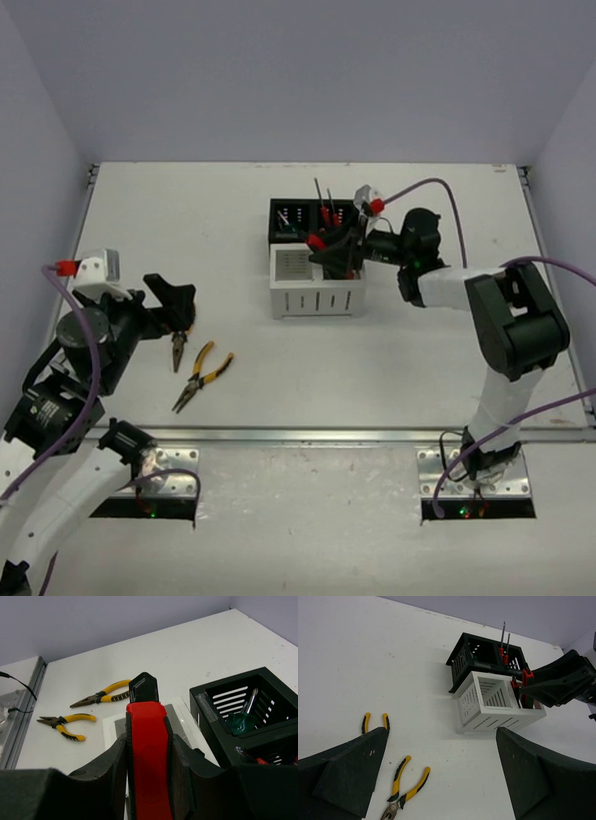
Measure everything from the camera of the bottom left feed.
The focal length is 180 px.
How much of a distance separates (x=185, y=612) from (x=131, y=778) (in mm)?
677

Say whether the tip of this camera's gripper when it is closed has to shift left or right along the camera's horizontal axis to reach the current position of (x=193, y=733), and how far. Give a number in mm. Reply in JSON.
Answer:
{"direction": "right", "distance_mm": 46}

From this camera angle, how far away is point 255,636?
51.3cm

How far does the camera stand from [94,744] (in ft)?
1.210

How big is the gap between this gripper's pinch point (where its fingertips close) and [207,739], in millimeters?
98

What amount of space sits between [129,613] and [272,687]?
1.794 ft

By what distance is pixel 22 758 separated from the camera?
0.377m

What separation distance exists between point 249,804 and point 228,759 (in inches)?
5.99

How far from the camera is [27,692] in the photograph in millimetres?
522

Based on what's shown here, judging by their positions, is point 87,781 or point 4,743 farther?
point 4,743

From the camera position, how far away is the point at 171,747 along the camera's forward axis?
4.52 inches

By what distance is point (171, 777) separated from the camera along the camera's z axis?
0.106m

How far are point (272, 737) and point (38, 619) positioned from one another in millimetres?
700

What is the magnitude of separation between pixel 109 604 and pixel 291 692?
581mm

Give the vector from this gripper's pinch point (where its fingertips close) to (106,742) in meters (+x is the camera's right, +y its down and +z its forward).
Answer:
(-0.049, 0.014, 0.058)

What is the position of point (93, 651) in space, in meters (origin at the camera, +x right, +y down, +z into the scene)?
(-0.204, -0.202, 0.636)

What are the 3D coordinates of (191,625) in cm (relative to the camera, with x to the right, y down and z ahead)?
(13.7, -28.7, 62.6)

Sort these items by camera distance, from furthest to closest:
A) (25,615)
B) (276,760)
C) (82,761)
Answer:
(25,615) > (82,761) > (276,760)

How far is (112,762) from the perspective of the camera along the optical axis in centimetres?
8.7

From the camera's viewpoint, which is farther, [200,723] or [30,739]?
[30,739]

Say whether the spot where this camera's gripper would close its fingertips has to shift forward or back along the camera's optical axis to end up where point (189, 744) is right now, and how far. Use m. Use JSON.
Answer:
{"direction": "forward", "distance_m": 0.036}

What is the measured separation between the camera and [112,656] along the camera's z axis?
58.6 cm

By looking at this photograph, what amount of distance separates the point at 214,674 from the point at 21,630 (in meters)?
0.620

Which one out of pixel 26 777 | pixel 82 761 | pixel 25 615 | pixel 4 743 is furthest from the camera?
pixel 25 615

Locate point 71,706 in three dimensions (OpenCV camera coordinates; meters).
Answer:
(-0.197, -0.007, 0.450)

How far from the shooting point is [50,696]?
1.659ft

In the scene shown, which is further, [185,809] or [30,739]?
[30,739]
